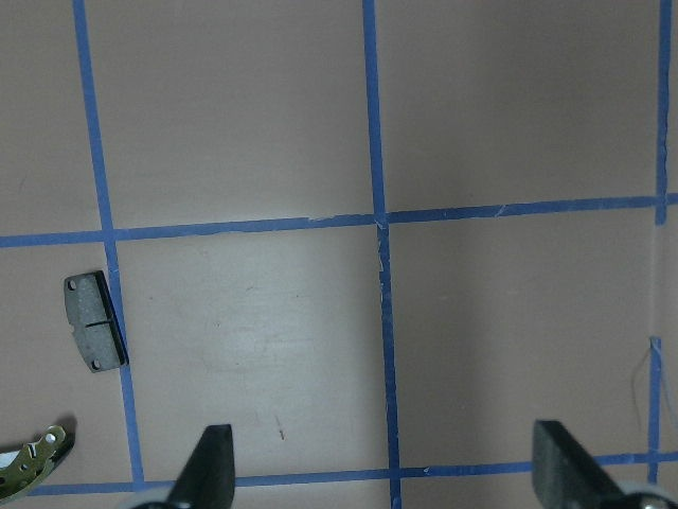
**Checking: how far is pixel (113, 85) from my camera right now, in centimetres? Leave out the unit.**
41.6

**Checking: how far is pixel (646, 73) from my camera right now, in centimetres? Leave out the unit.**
40.9

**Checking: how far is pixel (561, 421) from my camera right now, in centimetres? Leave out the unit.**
45.1

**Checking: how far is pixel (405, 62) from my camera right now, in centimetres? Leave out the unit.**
41.1

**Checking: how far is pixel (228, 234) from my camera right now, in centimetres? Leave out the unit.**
43.2

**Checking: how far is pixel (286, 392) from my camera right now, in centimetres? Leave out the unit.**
45.1

